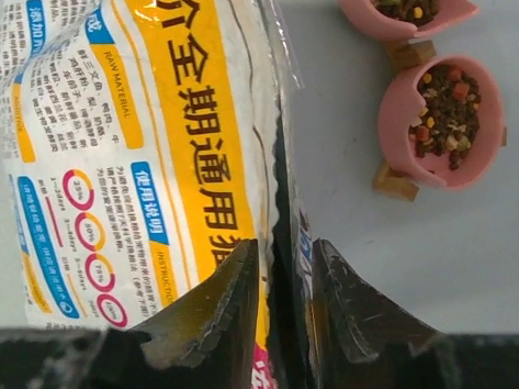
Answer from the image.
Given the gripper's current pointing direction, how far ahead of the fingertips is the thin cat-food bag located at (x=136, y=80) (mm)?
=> about 56 mm
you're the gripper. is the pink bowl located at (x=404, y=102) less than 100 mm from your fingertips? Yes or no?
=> no
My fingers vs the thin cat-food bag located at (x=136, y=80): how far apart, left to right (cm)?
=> left: 5.3 cm
